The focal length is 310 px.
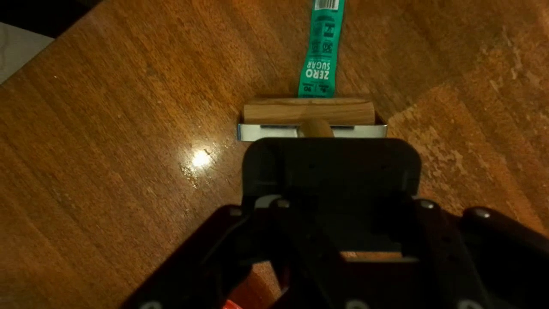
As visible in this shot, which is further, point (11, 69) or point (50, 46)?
point (11, 69)

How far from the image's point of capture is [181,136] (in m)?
0.320

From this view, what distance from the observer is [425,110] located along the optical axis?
0.314m

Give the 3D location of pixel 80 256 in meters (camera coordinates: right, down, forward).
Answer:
(-0.212, 0.109, 0.340)

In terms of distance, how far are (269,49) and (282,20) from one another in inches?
1.15

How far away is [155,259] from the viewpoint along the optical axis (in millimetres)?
339

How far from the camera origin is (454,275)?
79 millimetres

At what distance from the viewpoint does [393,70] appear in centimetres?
30.8

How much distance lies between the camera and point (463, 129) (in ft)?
1.037

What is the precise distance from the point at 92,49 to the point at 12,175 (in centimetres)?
15.7

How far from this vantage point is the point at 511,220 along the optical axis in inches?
4.54

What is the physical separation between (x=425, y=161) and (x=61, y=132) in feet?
1.219

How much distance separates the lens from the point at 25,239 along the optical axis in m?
0.337

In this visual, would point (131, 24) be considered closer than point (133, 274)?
Yes

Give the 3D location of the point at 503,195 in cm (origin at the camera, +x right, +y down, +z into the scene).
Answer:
(23.5, 4.1, 32.7)

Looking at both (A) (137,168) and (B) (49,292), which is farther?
(B) (49,292)

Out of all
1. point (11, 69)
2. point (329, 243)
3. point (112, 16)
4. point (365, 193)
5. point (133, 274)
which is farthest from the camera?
point (11, 69)

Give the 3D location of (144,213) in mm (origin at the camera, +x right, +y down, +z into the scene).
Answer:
(-140, 61, 332)

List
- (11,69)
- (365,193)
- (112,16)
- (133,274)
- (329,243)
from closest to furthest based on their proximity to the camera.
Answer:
(329,243) < (365,193) < (112,16) < (133,274) < (11,69)

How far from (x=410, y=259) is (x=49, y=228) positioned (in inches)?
14.67

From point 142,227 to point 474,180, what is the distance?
350 millimetres

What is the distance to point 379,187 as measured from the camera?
0.140 metres

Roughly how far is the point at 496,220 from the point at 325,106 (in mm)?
154
